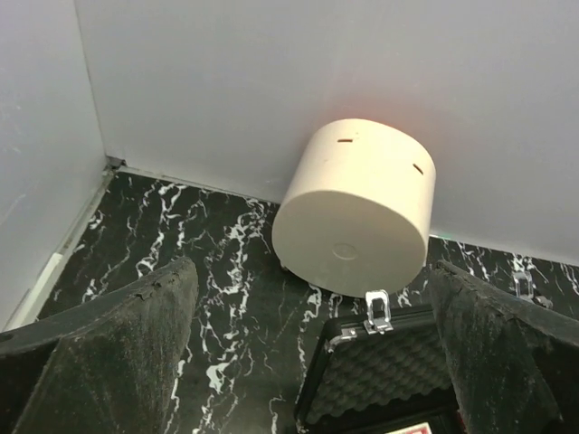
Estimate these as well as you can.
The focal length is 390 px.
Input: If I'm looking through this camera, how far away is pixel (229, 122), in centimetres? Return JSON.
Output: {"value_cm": 68.4}
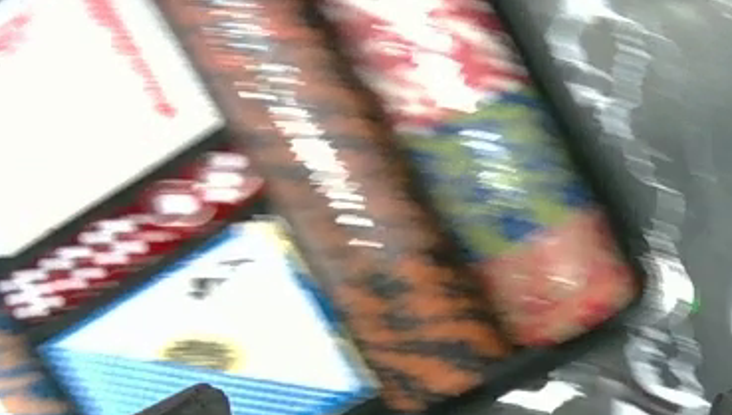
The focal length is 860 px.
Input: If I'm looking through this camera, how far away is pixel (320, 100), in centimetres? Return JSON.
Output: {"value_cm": 25.5}
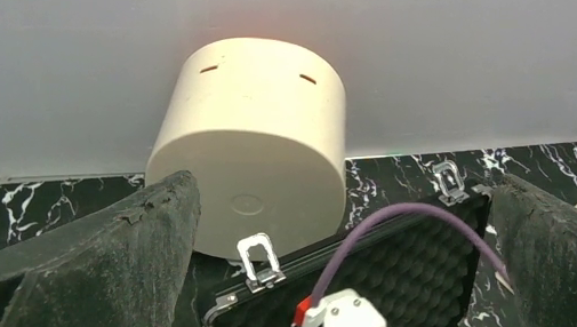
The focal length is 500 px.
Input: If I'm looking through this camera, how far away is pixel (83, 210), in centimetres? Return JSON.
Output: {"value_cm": 73.6}
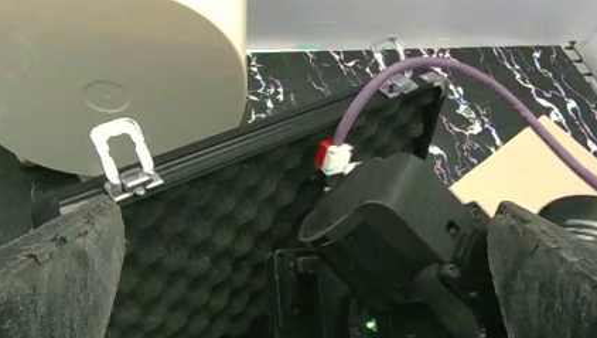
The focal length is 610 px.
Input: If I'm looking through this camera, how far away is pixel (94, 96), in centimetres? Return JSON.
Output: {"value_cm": 49.9}
